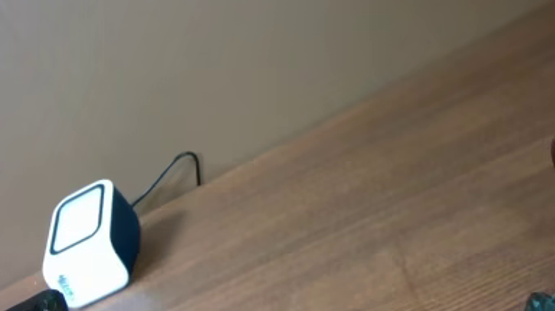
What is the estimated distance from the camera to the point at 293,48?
23.29 inches

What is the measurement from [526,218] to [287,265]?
0.650 feet

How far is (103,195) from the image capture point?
0.560 meters

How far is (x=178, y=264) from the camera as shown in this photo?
512 mm

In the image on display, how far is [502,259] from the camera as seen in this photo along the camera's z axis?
1.006 feet

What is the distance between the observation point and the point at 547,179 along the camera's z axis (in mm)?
345

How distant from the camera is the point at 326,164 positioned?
52.8 centimetres

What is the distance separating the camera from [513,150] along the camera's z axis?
0.390m

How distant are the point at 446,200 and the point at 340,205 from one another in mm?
104

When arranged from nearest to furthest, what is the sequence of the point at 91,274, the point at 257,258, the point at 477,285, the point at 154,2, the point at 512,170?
1. the point at 477,285
2. the point at 512,170
3. the point at 257,258
4. the point at 91,274
5. the point at 154,2

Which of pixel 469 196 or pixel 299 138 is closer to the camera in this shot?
pixel 469 196

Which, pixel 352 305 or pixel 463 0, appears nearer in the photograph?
pixel 352 305

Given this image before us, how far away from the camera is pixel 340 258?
38.8 centimetres

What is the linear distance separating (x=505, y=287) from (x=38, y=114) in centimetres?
56.6

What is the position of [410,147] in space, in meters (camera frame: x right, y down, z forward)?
(0.136, -0.008, 0.474)

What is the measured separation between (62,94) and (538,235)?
1.798 ft

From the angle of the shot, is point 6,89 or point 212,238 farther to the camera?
point 6,89

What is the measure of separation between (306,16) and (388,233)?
31.0 cm

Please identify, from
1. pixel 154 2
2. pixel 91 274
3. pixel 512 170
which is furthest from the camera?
pixel 154 2

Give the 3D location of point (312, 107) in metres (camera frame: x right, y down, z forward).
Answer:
(0.047, -0.065, 0.626)

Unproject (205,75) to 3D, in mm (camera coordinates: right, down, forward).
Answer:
(-91, -102, 599)

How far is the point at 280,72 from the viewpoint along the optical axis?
1.982 ft

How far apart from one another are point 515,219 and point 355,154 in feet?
0.690
